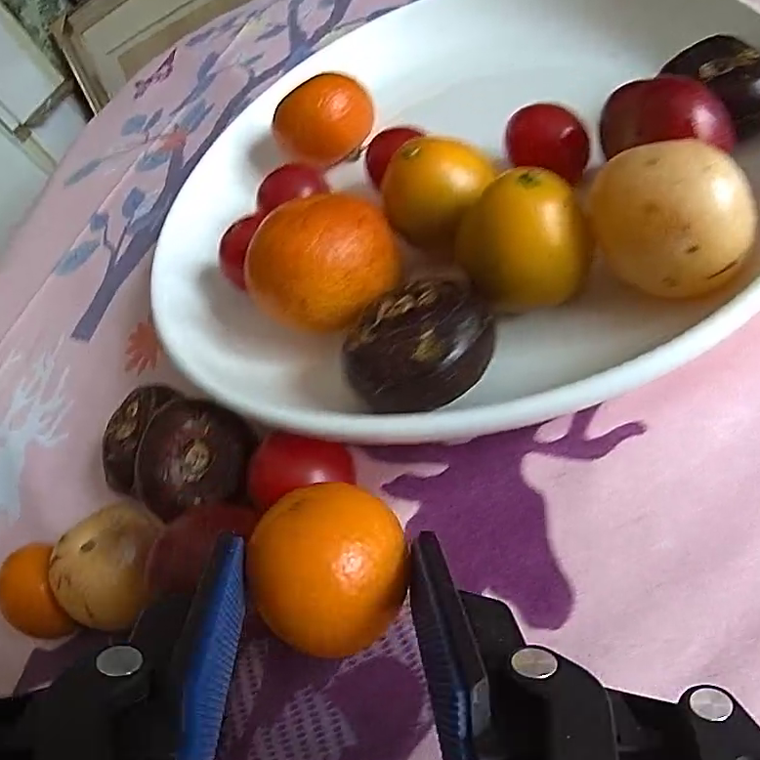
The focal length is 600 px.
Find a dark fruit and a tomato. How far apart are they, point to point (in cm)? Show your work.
Dark fruit: at (420, 346), depth ≈ 13.8 cm
Tomato: at (545, 135), depth ≈ 16.8 cm
Offset across the image ≈ 8.4 cm
Depth offset = 16.8 - 13.8 = 3.0 cm
Straight-line distance = √(offset across the image² + depth offset²) = √(8.4² + 3.0²) = 8.9 cm
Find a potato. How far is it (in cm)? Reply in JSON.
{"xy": [100, 584], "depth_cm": 16.0}
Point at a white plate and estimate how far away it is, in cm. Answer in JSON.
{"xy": [452, 63], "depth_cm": 25.3}
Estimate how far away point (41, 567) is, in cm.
18.1
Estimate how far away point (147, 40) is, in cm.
110.9
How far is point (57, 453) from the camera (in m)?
0.258
